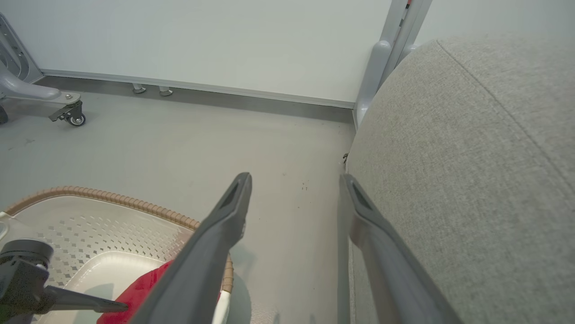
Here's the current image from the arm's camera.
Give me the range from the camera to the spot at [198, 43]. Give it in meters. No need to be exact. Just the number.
0.52

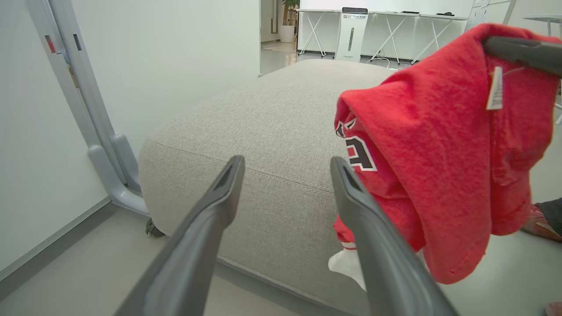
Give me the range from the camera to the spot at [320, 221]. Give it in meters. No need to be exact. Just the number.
0.29

